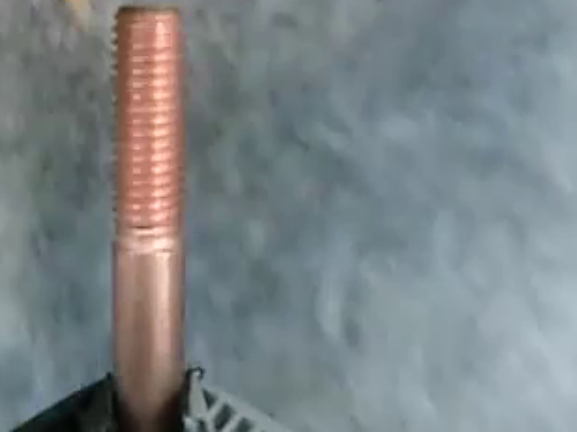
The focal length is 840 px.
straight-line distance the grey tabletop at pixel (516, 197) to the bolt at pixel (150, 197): 6.3 cm.
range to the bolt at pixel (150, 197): 11.9 cm.
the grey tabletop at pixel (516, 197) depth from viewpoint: 14.7 cm.
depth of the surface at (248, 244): 14.6 cm.
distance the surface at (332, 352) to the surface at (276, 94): 4.6 cm.
